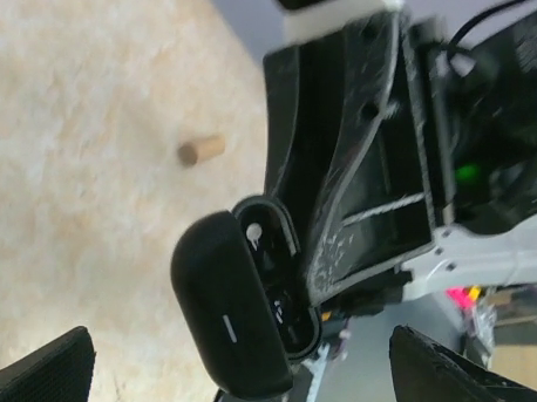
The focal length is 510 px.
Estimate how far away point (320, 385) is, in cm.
62.0
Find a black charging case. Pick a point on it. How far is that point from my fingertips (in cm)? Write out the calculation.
Where the fingertips would meet: at (242, 340), depth ≈ 14.9 cm
Black charging case: at (236, 305), depth ≈ 15.9 cm
Ahead = object depth - fingertip depth = 15.9 - 14.9 = 1.0 cm
Right of the fingertips ≈ -0.2 cm
Down from the fingertips ≈ -1.0 cm
Straight-line distance = sqrt(ahead^2 + right^2 + down^2) = sqrt(1.0^2 + (-0.2)^2 + (-1.0)^2) = 1.4 cm
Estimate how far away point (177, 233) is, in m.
0.519
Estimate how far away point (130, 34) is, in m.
0.537
